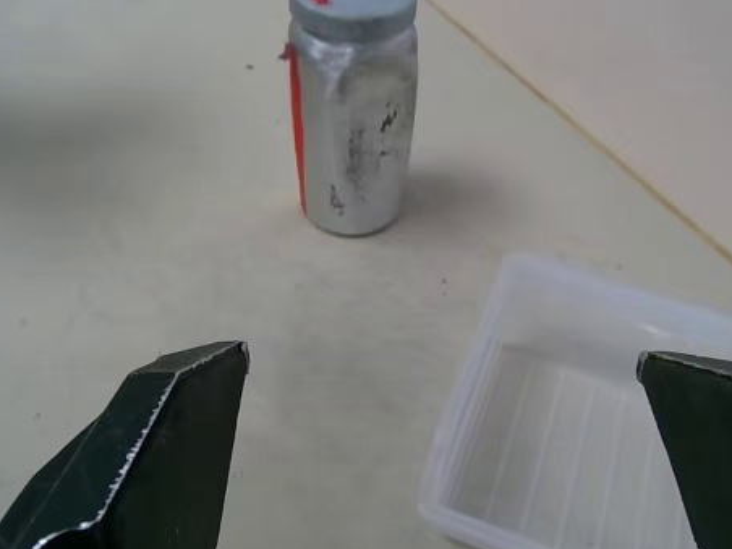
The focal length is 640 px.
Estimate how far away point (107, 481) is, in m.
0.061
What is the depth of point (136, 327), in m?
0.261
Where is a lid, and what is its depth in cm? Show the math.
Pixel: (357, 2)
Opposite edges: (290, 2), (415, 2)
Span in the image = 415 - 290 = 125 px
Real span ~ 4.8 cm
Depth = focal length * real span / span in the image = 640 * 4.8 / 125 = 24.6 cm
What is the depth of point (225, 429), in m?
0.094
